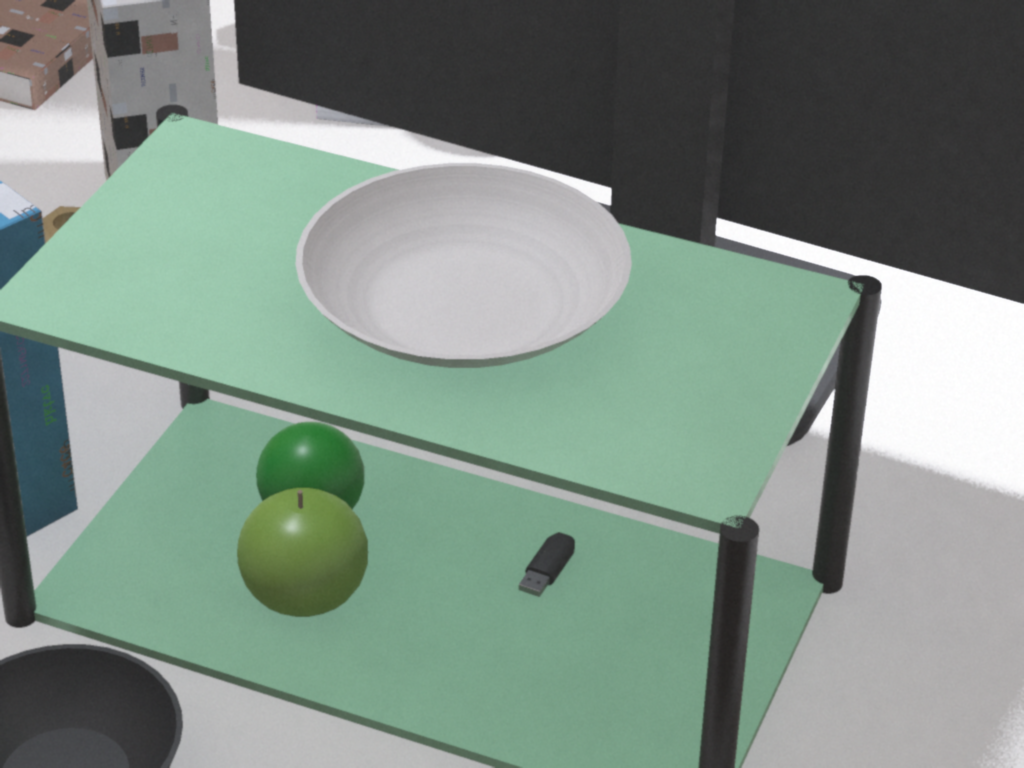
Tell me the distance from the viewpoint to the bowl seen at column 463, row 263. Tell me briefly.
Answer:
Depth: 1.20 m.
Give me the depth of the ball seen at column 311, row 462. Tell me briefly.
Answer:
Around 1.29 m.
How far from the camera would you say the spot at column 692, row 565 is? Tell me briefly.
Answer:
About 1.31 m.
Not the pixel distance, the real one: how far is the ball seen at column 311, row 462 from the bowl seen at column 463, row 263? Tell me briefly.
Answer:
Roughly 0.16 m.
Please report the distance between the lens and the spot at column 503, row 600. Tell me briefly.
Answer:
Looks like 1.29 m.
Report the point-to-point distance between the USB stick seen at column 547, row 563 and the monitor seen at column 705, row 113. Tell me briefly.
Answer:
Close to 0.26 m.
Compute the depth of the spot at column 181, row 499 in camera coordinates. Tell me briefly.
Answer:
The camera is 1.35 m from the spot at column 181, row 499.
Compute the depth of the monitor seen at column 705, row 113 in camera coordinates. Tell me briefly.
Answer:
Around 1.35 m.
